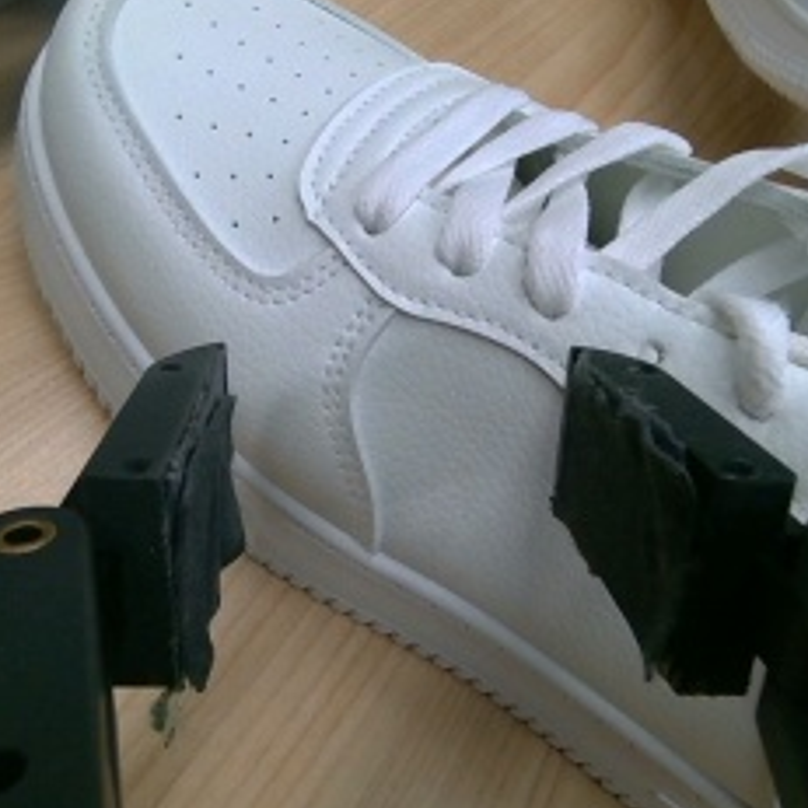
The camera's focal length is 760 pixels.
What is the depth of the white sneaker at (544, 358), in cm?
14.5
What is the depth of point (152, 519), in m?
0.074
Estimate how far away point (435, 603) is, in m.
0.142
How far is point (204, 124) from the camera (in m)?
0.143
